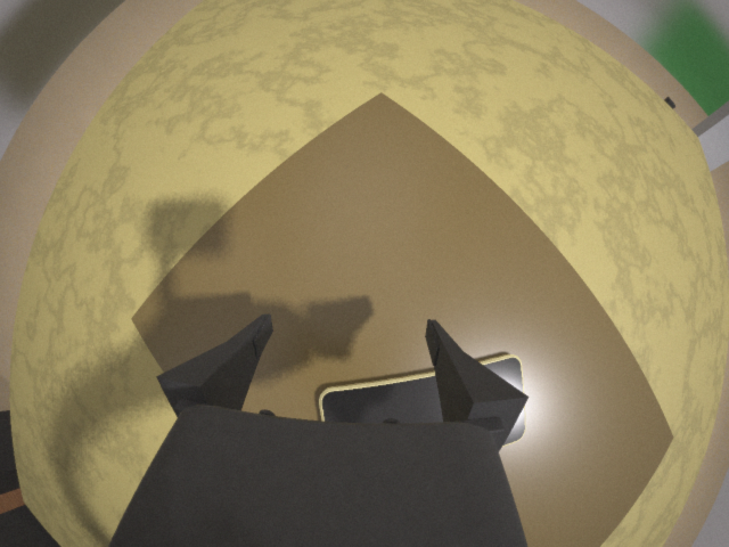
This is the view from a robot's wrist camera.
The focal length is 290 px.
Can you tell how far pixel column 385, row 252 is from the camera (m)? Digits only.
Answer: 0.198
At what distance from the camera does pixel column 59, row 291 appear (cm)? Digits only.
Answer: 18.4
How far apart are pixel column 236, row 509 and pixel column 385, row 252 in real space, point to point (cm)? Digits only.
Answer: 17.5
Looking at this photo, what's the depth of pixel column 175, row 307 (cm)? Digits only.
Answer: 18.6
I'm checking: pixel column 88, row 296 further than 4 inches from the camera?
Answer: yep
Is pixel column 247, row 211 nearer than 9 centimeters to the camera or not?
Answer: nope
